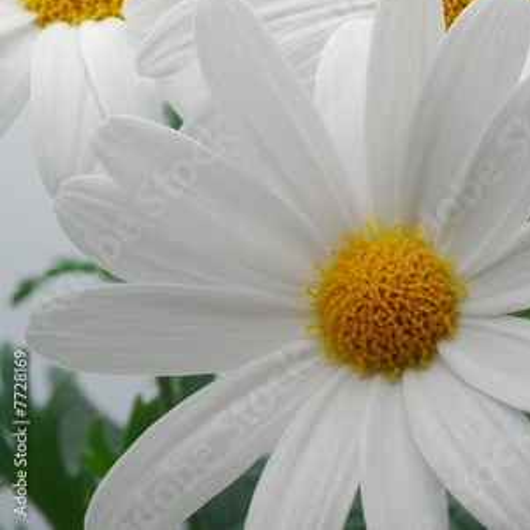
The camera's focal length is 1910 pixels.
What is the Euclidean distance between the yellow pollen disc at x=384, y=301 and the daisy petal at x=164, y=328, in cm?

It's about 2 cm.

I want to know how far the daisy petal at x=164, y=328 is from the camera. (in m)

About 0.18 m from the camera.

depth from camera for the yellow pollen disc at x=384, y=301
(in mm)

Its depth is about 180 mm.

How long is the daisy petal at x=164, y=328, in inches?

Around 1 in, longest side.

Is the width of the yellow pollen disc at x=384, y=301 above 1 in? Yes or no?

No

